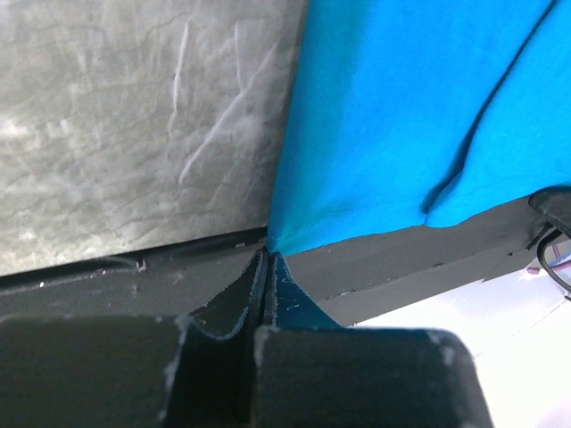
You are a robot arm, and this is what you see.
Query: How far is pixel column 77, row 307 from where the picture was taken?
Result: It's 137 mm away.
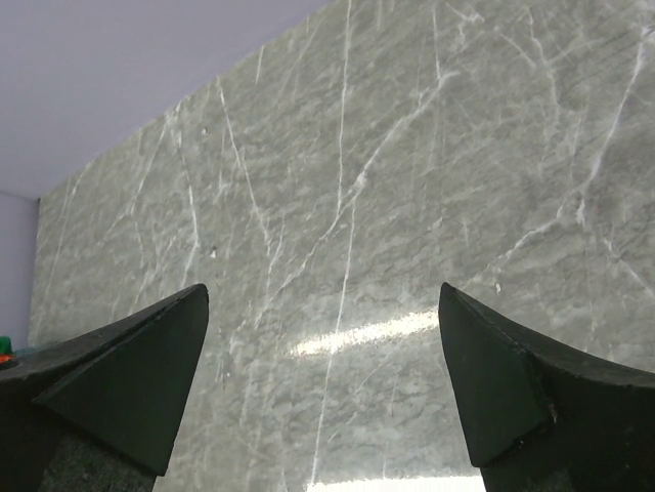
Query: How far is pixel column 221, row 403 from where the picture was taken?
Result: It's 486 mm away.
